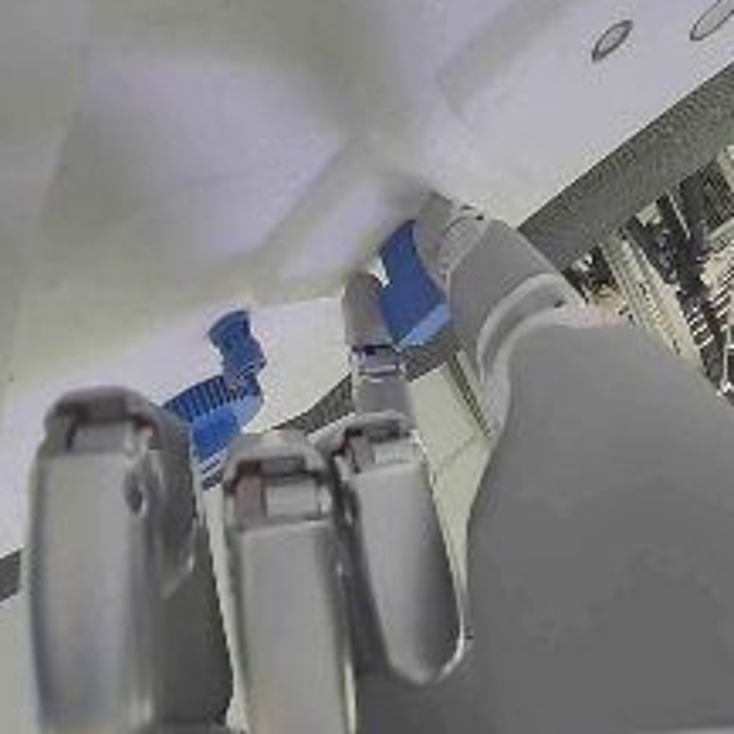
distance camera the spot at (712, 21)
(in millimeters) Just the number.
107
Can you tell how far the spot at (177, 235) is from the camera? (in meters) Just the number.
0.097
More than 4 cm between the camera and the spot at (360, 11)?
yep
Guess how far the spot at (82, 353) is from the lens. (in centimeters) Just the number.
10.9
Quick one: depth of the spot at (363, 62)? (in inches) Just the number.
3.3
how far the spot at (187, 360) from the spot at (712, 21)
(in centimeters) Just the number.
20.1
